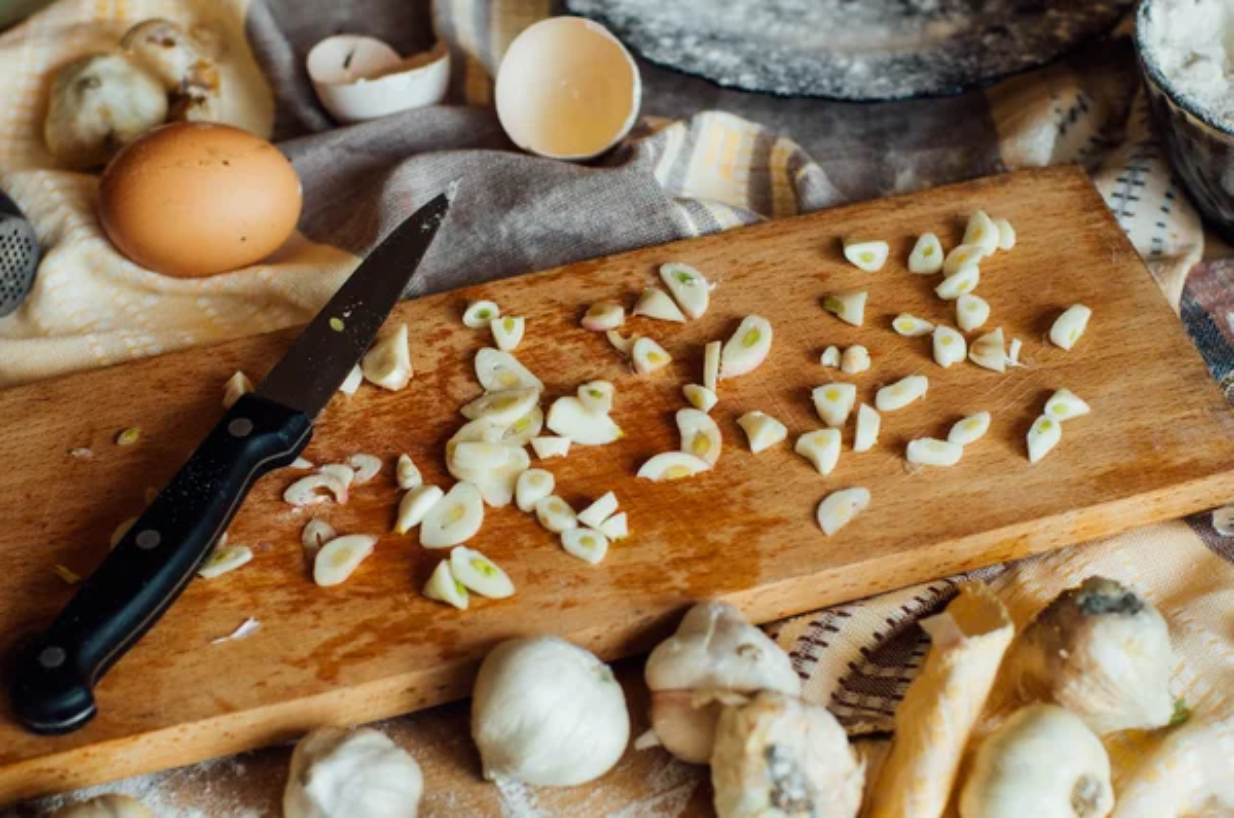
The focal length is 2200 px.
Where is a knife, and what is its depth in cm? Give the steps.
Position in the image: (212, 492)
Edges: (23, 722), (447, 200)
Size in pixels = √((447 - 23)² + (722 - 200)²) = 673 px
Physical size ≈ 17.5 cm
Distance = focal length × physical size / size in pixels = 2200 × 17.5 / 673 = 57.2 cm
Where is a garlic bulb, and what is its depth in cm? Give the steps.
Position in the image: (1097, 658)
Edges: (1025, 629), (1169, 687)
Size in pixels = √((1169 - 1025)² + (687 - 629)²) = 155 px
Physical size ≈ 3.8 cm
Distance = focal length × physical size / size in pixels = 2200 × 3.8 / 155 = 53.9 cm
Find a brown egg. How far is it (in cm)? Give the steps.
Position in the image: (198, 200)
Edges: (99, 202), (299, 196)
Size in pixels = √((299 - 99)² + (202 - 196)²) = 200 px
Physical size ≈ 6.1 cm
Distance = focal length × physical size / size in pixels = 2200 × 6.1 / 200 = 67.1 cm
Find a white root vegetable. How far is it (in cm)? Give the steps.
Position in the image: (548, 714)
Edges: (476, 681), (624, 749)
Size in pixels = √((624 - 476)² + (749 - 681)²) = 163 px
Physical size ≈ 4.0 cm
Distance = focal length × physical size / size in pixels = 2200 × 4.0 / 163 = 54.0 cm
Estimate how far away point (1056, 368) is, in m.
0.632
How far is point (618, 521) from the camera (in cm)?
59.5
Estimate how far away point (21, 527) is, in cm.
61.1
